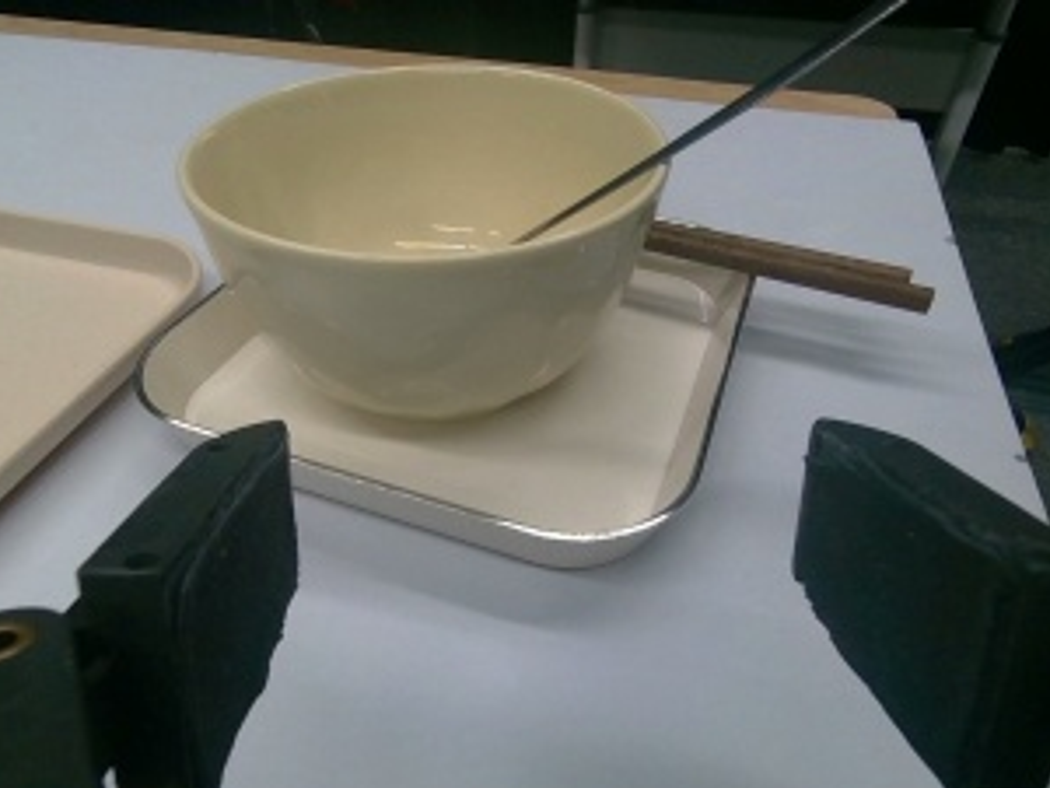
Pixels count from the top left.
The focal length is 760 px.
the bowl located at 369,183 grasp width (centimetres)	9.8
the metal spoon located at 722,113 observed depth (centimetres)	17.2
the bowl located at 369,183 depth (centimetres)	24.1
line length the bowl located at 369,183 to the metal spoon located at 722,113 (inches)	4.5
